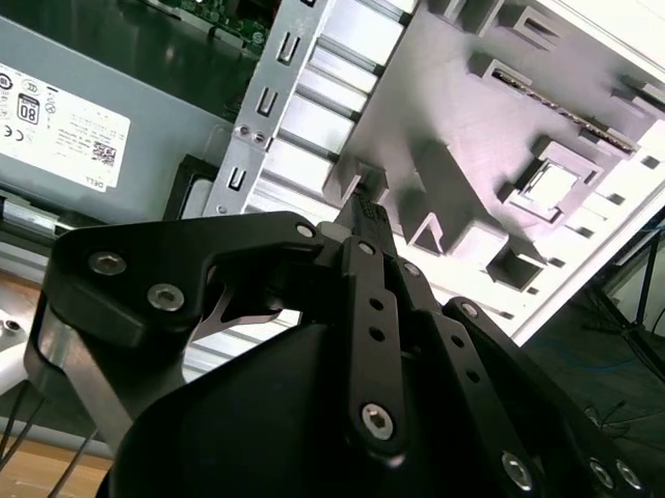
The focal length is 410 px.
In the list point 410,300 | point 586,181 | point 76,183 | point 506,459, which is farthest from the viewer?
point 586,181

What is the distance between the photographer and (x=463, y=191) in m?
0.263

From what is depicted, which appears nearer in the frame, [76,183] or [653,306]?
[76,183]

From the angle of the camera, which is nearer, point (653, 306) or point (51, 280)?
point (51, 280)

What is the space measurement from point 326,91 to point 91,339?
0.966 feet

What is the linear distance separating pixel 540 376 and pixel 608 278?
1535 mm

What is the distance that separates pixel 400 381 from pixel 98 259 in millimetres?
60

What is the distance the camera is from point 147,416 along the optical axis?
2.27 inches

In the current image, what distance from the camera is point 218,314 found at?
0.341 ft

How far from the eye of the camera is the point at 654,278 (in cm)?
132.1

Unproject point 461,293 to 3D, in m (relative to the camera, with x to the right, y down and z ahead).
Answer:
(0.140, 0.050, 0.441)

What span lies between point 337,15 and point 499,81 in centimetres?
12.8

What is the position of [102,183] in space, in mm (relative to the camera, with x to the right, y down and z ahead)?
(-112, -31, 200)

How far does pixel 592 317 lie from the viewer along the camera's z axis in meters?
1.552

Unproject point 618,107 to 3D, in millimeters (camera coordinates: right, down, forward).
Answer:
(231, -112, 326)

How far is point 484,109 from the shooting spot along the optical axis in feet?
1.079

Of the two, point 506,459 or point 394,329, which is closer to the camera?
point 506,459

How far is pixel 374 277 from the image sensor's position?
0.108 metres

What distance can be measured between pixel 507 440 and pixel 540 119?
327mm

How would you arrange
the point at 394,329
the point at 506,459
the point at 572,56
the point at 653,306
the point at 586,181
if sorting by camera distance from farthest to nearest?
the point at 653,306 → the point at 586,181 → the point at 572,56 → the point at 394,329 → the point at 506,459

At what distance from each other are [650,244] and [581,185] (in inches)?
43.28

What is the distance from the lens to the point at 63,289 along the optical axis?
0.071 metres

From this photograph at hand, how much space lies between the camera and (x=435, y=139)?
343 millimetres
